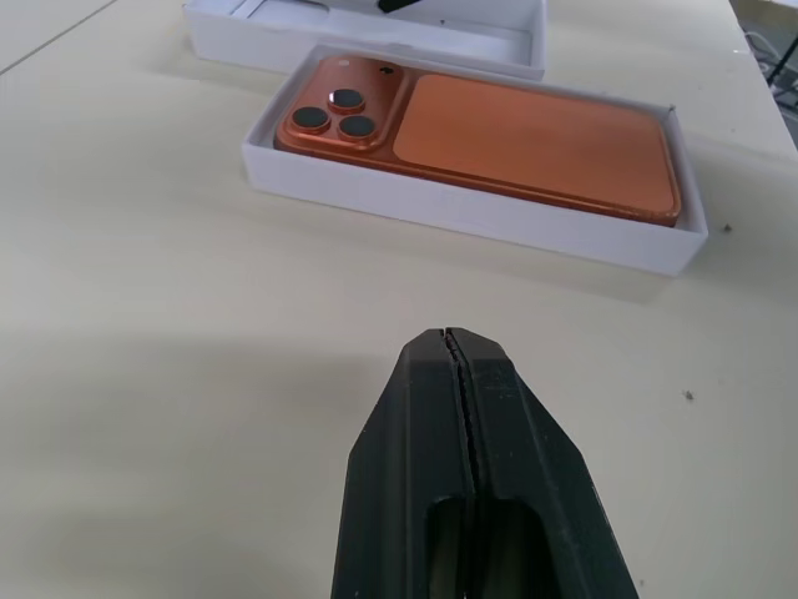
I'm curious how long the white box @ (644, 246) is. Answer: Around 17.1 cm.
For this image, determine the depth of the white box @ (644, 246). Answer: Around 17.7 cm.
